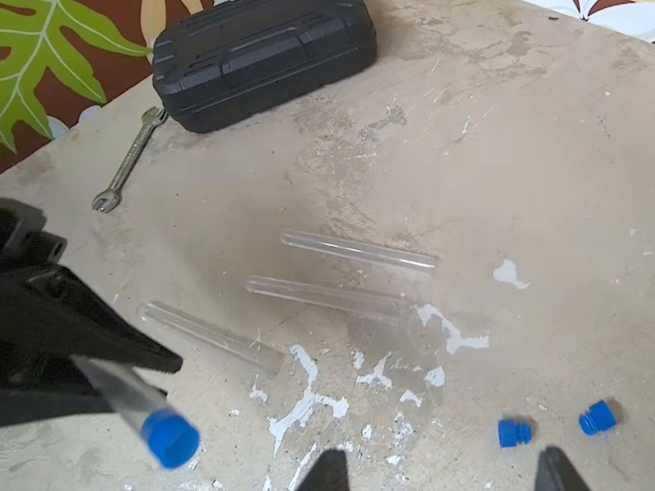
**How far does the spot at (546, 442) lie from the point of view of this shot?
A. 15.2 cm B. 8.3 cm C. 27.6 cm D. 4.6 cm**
C

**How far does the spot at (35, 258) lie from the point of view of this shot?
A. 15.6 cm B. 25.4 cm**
B

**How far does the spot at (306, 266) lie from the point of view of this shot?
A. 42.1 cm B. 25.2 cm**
A

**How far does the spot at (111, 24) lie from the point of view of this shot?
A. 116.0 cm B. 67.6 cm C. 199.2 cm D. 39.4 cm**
B

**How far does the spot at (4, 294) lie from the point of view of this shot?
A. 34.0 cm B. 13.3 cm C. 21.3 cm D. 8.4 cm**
C

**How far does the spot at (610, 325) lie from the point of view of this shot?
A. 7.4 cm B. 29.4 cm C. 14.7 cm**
B

